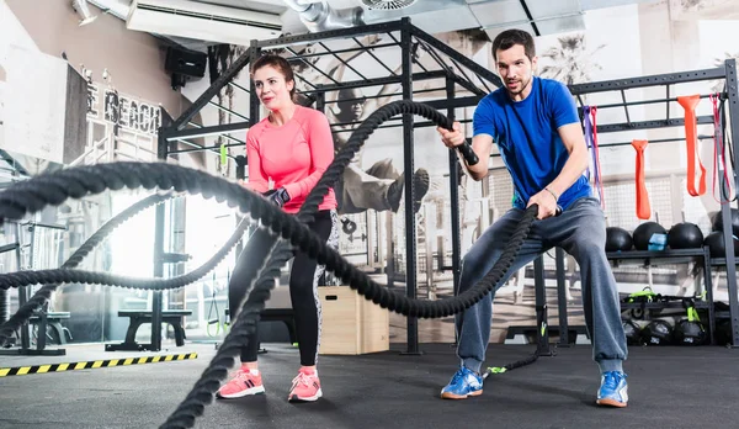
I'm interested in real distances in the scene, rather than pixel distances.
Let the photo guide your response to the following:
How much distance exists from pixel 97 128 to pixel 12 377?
13.9 ft

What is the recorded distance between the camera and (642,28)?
6.86 m

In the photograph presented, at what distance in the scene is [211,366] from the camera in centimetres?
84

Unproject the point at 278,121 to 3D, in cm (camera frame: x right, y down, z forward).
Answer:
(-35, -36, 250)

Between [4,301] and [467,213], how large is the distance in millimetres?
5839

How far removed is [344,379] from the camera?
3.17 metres

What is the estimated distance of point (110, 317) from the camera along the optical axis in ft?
23.8

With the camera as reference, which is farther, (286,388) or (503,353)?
(503,353)

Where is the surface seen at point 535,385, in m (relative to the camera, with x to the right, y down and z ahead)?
(0.72, 0.74, 2.77)

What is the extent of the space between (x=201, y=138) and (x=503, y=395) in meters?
6.88

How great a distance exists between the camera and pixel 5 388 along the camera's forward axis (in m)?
3.01

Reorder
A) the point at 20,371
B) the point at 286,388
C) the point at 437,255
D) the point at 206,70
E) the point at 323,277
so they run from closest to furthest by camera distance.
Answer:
the point at 286,388 → the point at 20,371 → the point at 323,277 → the point at 437,255 → the point at 206,70

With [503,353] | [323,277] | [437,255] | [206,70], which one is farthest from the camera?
[206,70]

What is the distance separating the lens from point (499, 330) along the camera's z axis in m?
6.85

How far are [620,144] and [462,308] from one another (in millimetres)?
5268

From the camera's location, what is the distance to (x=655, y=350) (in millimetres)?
5039

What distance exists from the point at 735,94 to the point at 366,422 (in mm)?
4362

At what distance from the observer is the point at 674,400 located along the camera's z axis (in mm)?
2293

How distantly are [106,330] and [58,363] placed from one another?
9.75ft

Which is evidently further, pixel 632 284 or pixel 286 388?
pixel 632 284

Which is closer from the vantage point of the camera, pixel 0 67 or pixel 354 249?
pixel 0 67

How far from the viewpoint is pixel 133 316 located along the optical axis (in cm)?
597

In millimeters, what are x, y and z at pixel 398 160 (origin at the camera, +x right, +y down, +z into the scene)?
(343, -635, 7586)
